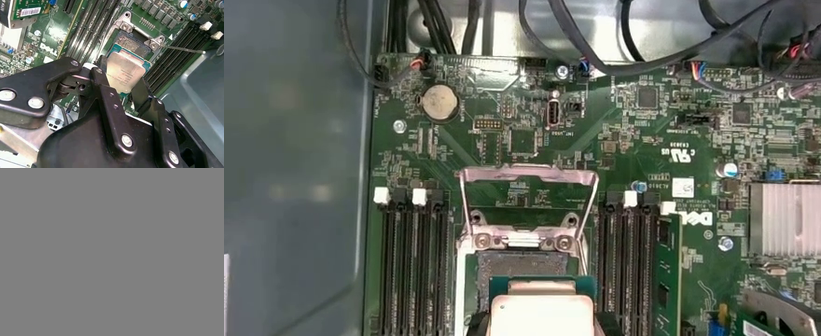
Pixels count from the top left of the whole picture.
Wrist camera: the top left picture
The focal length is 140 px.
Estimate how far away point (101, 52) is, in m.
0.199
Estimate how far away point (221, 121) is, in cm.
13.5
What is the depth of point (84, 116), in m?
0.073
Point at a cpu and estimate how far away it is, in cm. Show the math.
Pixel: (125, 73)
Endpoints: (107, 59), (138, 81)
Span in the image = √((138 - 107)² + (81 - 59)²) = 38 px
Physical span ≈ 4.1 cm
Distance from the camera = focal length × physical span / span in the image = 140 × 4.1 / 38 = 15.1 cm
